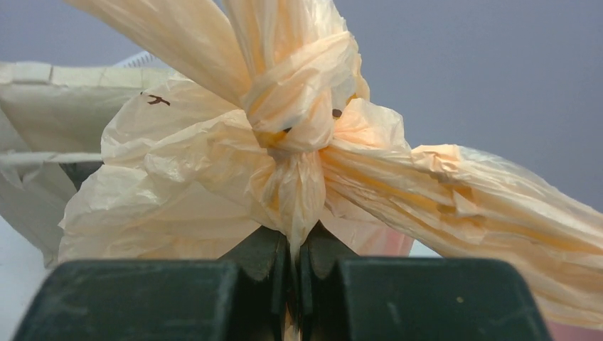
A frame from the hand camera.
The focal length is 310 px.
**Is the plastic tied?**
Yes, it is tied in a knot.

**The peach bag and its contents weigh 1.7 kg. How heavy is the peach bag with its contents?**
1.7 kg

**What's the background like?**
The background is a plain grey-blue surface.

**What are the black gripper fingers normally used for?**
Gripping and holding objects

**Which is closest to the camera between the knot located at 294,106 and pixel 516,91? Return JSON.**
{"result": "knot located at 294,106"}

